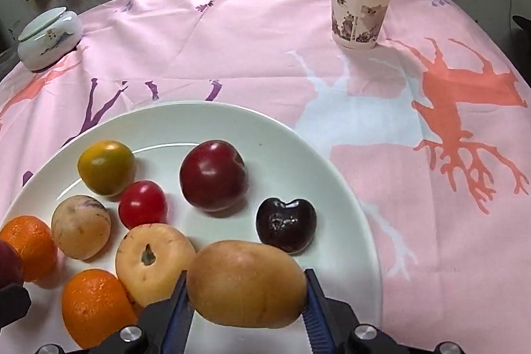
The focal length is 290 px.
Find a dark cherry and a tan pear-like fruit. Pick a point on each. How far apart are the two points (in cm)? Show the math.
Dark cherry: pixel (285, 224), depth ≈ 14.5 cm
Tan pear-like fruit: pixel (246, 282), depth ≈ 9.0 cm
Difference across the image ≈ 2.4 cm
Depth difference = 14.5 - 9.0 = 5.5 cm
Straight-line distance = sqrt(difference across the image^2 + depth difference^2) = sqrt(2.4^2 + 5.5^2) = 6.0 cm
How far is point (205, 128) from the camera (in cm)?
19.5
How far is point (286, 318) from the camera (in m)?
0.095
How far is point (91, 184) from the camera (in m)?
0.176
